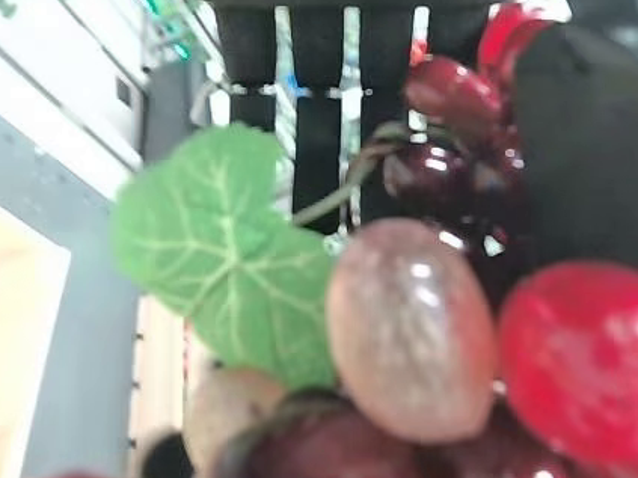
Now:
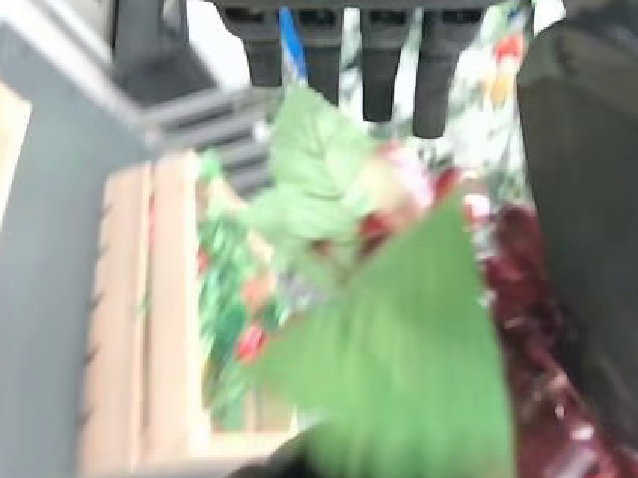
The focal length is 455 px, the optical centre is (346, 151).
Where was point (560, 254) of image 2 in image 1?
on the gripper
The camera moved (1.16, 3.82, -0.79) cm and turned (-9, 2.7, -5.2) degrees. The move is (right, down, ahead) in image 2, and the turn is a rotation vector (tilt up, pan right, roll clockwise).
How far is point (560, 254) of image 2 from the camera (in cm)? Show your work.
In image 1: it moves with the camera, so can't triangulate
Depth by eye ≈ 7.6 cm
